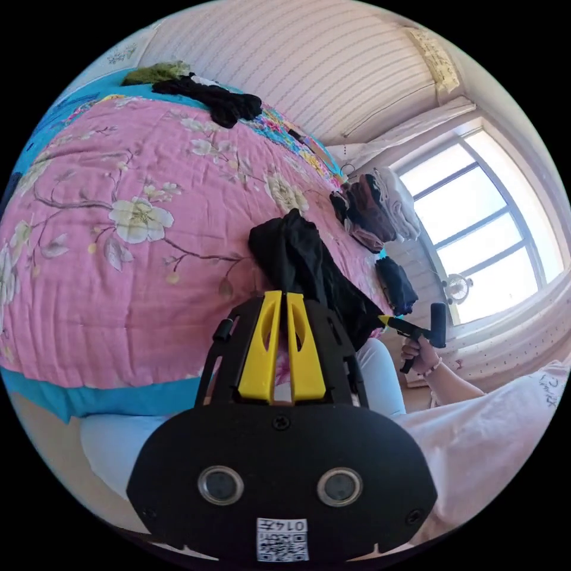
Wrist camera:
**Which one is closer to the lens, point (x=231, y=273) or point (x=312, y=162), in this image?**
point (x=231, y=273)

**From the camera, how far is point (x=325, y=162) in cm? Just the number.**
120.1

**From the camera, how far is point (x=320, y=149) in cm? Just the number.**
135.4

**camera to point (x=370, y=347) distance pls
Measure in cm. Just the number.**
60.1

